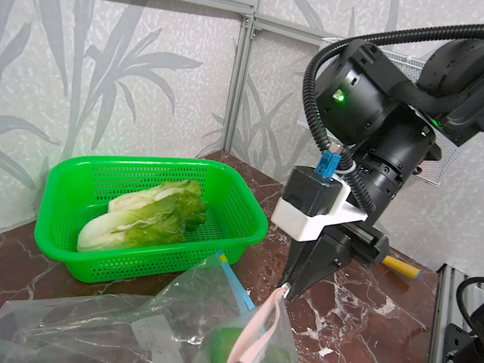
Euclidean distance the green basket at (87, 180) to the yellow slider at (401, 267): 0.71 m.
the green basket longest visible dimension: 0.38 m.
the yellow slider range from camera: 0.63 m.
